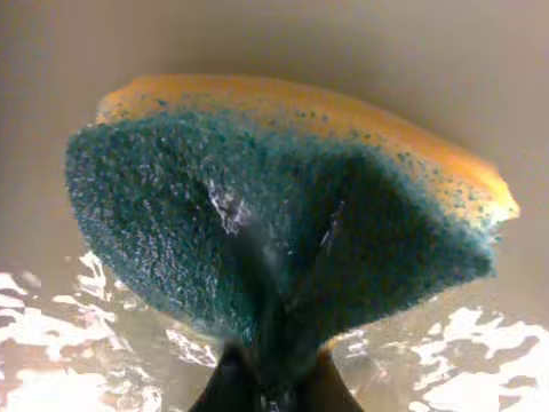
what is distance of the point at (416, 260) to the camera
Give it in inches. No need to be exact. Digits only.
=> 3
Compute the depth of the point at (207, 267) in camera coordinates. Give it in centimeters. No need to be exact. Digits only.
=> 9
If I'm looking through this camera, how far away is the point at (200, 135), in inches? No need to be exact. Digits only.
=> 3
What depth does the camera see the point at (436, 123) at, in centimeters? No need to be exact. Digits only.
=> 8
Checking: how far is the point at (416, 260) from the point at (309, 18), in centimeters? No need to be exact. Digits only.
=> 6
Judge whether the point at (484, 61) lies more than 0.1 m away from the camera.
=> No.
